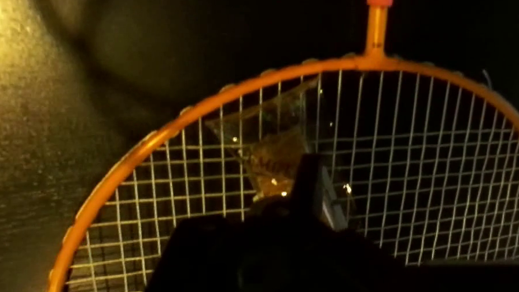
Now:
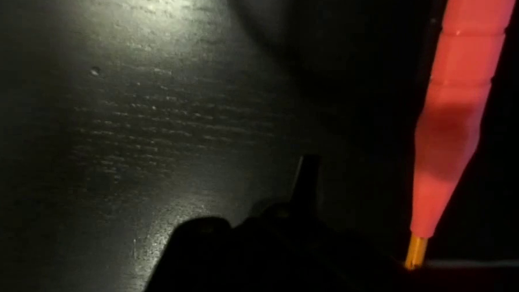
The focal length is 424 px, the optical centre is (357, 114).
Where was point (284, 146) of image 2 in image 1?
out of view
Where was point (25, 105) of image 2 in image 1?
out of view
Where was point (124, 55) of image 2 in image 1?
out of view
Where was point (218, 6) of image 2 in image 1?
out of view
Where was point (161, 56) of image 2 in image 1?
out of view
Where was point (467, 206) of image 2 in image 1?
[411, 12]
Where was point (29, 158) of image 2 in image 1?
out of view
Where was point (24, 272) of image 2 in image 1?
out of view
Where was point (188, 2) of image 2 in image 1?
out of view
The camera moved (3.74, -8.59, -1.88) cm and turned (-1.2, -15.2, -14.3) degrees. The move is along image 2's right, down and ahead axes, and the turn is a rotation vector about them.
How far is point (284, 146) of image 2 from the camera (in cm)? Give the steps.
Match in image 1: out of view, so can't triangulate
Depth by eye ≈ 20.2 cm
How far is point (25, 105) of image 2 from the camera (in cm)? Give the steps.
Match in image 1: out of view, so can't triangulate
Depth by eye ≈ 19.4 cm
